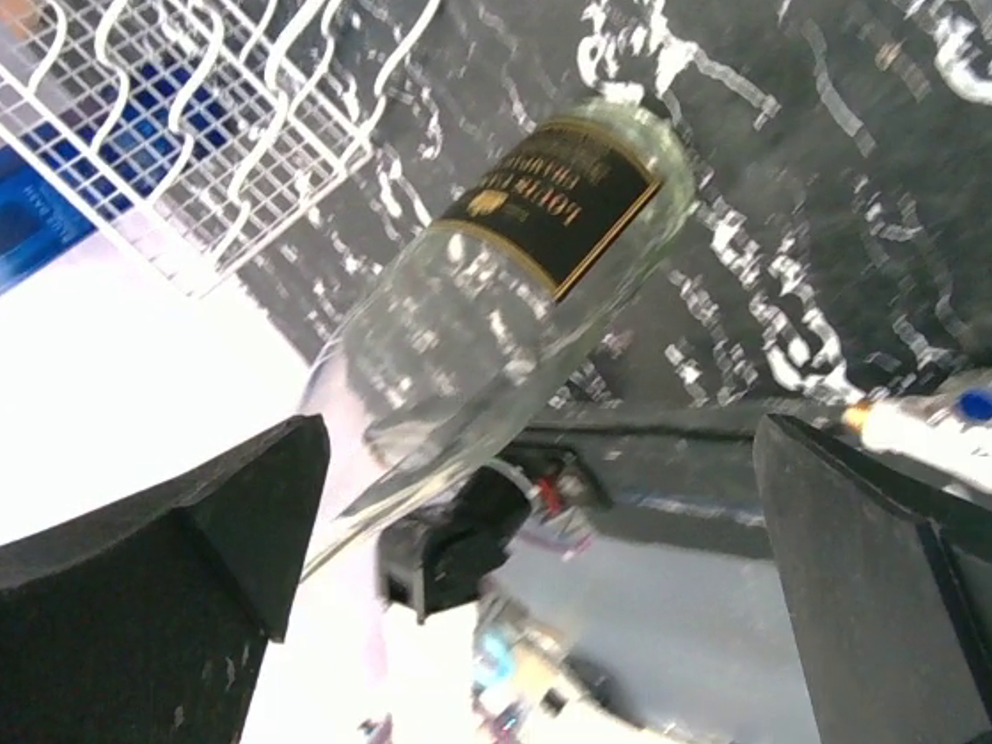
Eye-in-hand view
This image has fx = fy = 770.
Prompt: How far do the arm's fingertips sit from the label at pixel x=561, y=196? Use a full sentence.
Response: The gap from the gripper tips to the label at pixel x=561, y=196 is around 15.8 centimetres.

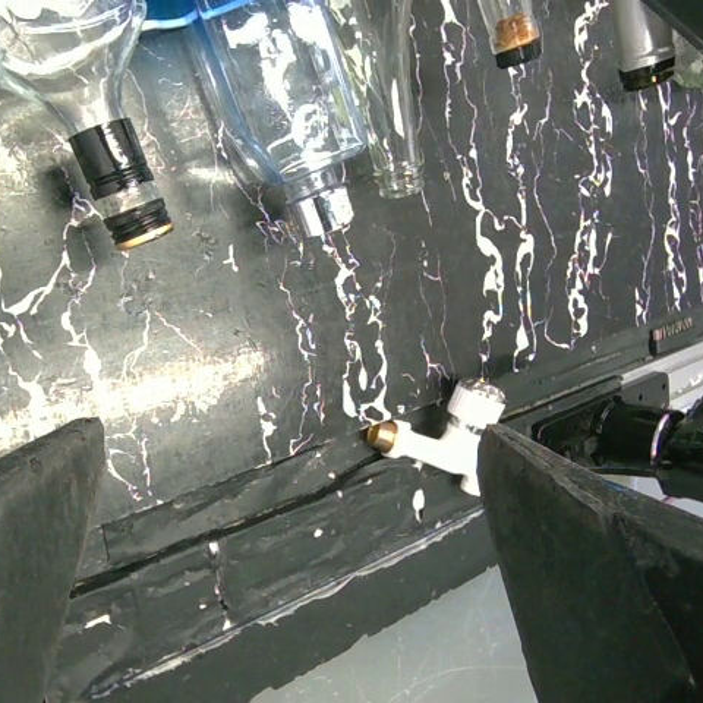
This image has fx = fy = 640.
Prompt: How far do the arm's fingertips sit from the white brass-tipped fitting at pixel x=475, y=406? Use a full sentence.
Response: The gap from the gripper tips to the white brass-tipped fitting at pixel x=475, y=406 is around 34.3 centimetres.

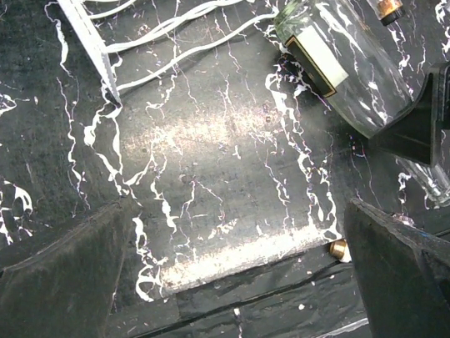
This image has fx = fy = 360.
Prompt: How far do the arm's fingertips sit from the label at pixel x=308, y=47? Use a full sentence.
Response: The gap from the gripper tips to the label at pixel x=308, y=47 is around 29.4 centimetres.

